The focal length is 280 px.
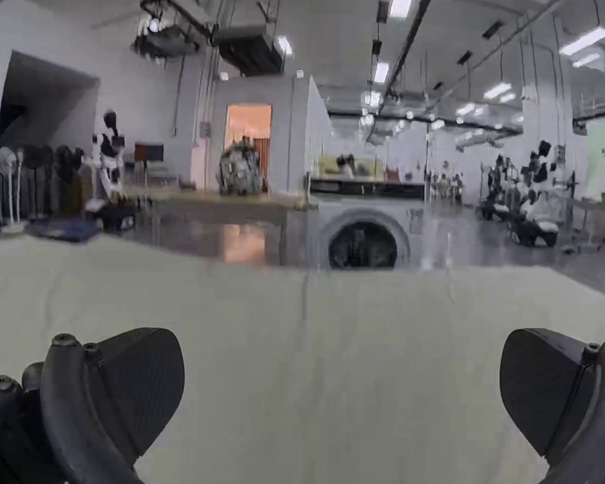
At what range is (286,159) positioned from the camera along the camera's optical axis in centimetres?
630.7

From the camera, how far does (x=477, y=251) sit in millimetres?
3336

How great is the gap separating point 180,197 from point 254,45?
479.8 centimetres

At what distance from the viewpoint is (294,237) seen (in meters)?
1.470

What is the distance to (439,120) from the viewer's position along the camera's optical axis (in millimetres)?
6315

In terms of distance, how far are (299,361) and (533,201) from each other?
442.6 centimetres

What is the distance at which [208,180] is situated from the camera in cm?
660.2

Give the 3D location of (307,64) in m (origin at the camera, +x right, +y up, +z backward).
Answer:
(0.016, 4.910, -6.858)

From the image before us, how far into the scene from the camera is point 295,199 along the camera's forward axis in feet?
4.664

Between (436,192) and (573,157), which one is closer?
(573,157)

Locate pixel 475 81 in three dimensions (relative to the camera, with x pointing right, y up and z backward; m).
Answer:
(4.832, 4.385, -6.024)

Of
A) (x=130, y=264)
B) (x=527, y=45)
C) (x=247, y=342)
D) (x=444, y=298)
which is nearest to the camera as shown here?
(x=247, y=342)

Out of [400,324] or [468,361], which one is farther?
[400,324]

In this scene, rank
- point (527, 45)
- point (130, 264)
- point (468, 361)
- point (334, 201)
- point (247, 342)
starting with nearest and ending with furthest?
point (468, 361)
point (247, 342)
point (130, 264)
point (334, 201)
point (527, 45)

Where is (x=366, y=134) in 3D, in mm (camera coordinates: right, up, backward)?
(1669, 2826, -6953)

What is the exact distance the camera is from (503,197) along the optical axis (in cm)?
551.7

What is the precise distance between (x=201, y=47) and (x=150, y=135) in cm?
232.5

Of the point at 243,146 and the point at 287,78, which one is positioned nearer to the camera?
the point at 243,146

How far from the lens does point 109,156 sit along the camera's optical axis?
126.98 inches

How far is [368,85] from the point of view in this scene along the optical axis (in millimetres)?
6692

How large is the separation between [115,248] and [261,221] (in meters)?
0.688

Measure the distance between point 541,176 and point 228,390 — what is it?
14.776 feet

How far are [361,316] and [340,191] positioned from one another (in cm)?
85.7
